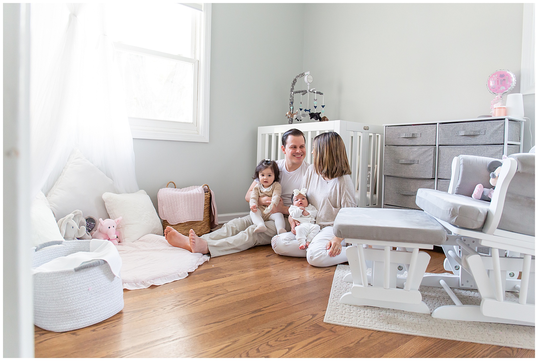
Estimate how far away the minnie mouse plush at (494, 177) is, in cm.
143.1
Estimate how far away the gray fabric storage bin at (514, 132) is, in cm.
190.5
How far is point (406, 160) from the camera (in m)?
2.281
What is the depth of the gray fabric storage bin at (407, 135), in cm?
227.9
